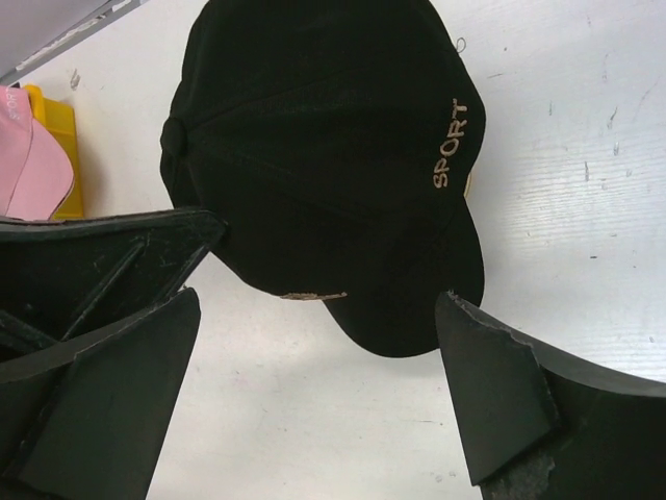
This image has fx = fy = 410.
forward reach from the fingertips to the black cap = 7.0 cm
